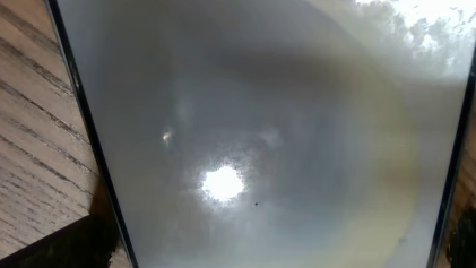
Gripper-view vertical move to the phone seen at (275, 26)	Up.
sensor-to-phone seen at (275, 26) distance	6.5 cm.
TCP lateral offset to the phone seen at (275, 26)	0.1 cm to the left.
